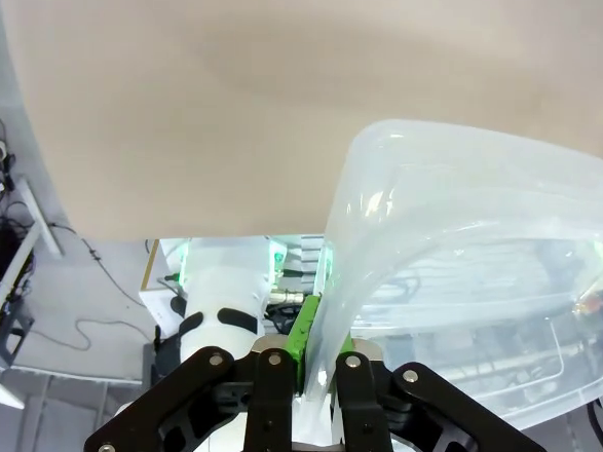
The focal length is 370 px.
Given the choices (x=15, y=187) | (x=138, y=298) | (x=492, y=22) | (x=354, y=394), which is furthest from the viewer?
(x=138, y=298)

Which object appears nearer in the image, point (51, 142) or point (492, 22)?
point (492, 22)

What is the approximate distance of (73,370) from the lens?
2540mm

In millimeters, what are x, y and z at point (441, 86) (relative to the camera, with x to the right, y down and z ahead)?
(129, -129, 312)

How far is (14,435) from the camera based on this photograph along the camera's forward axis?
7.218 feet

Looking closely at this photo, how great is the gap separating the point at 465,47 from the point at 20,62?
16.42 inches

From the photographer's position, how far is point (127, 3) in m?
0.244

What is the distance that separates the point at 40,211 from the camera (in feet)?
4.677

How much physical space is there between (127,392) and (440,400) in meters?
3.290

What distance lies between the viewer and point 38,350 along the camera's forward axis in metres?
2.338

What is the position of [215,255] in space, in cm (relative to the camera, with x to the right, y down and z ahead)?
(-12.8, 4.3, 54.1)

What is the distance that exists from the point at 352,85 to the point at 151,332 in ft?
7.250

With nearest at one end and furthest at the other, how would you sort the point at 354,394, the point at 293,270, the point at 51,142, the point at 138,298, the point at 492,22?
the point at 354,394 < the point at 492,22 < the point at 51,142 < the point at 293,270 < the point at 138,298

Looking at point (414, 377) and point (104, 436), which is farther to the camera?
point (414, 377)

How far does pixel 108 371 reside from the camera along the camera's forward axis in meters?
2.528

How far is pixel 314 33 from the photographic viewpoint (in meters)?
0.278

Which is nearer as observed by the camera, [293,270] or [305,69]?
[305,69]

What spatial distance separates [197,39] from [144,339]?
2.296 m

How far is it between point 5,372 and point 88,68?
151.04 inches

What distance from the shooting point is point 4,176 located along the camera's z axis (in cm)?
119.8

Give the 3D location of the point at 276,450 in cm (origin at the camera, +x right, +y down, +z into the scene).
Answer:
(-0.6, 5.2, 7.6)

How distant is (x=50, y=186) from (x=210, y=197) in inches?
54.05

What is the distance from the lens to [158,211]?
0.395m
